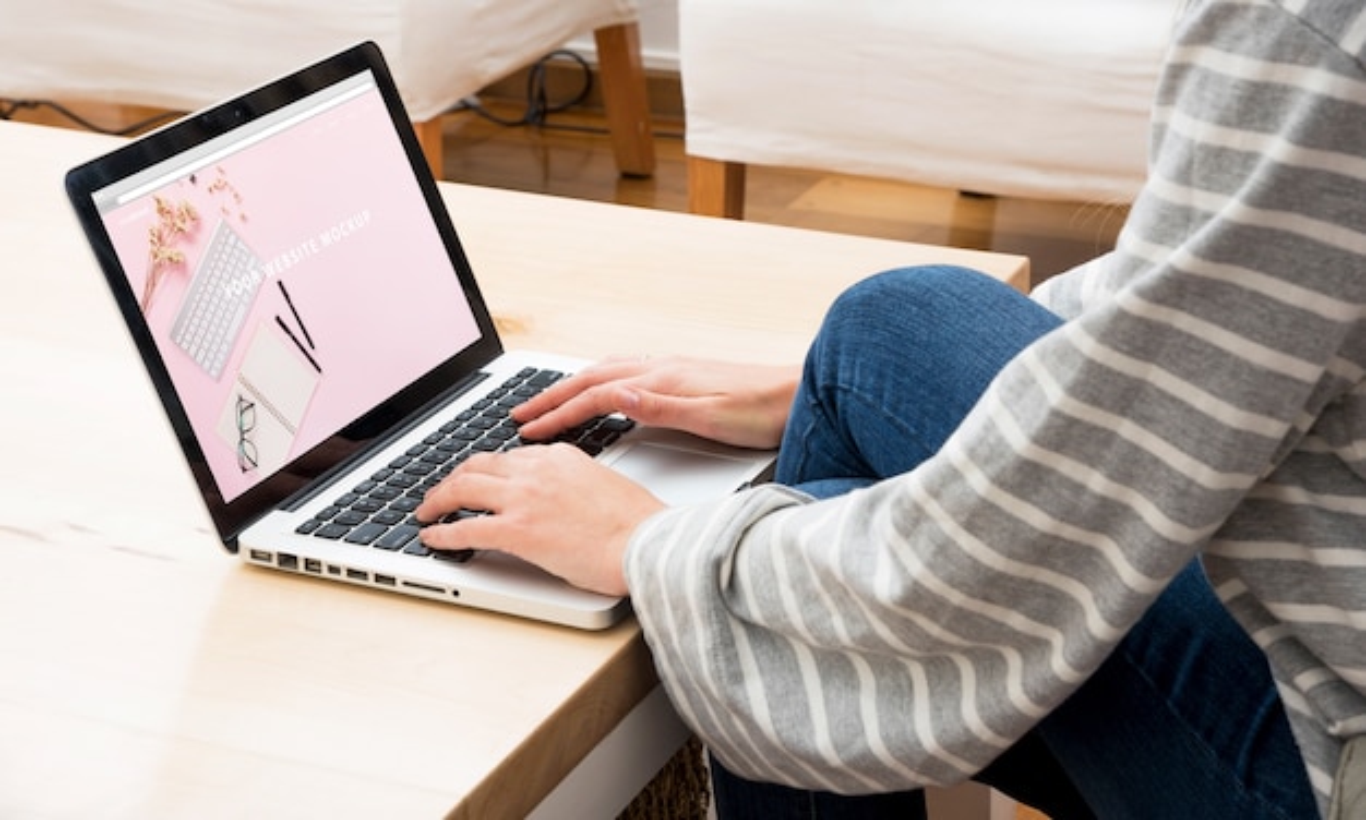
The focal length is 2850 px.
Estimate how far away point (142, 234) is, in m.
1.52
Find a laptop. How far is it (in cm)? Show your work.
Location: (334, 339)
Endpoints: (151, 136), (596, 626)
Size in the image = √((596 - 151)² + (626 - 136)²) = 662 px
Actual size ≈ 37.1 cm
Distance from the camera = focal length × actual size / size in the image = 2850 × 37.1 / 662 = 159.7 cm
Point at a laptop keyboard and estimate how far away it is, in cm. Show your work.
Location: (435, 463)
Endpoints: (304, 533), (627, 419)
Size in the image = √((627 - 304)² + (533 - 419)²) = 343 px
Actual size ≈ 19.0 cm
Distance from the camera = focal length × actual size / size in the image = 2850 × 19.0 / 343 = 157.9 cm
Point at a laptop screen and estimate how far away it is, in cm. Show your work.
Location: (284, 275)
Endpoints: (236, 515), (328, 83)
Size in the image = √((328 - 236)² + (515 - 83)²) = 442 px
Actual size ≈ 24.9 cm
Distance from the camera = focal length × actual size / size in the image = 2850 × 24.9 / 442 = 160.6 cm
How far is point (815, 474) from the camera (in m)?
1.61
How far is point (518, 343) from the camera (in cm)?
179.0
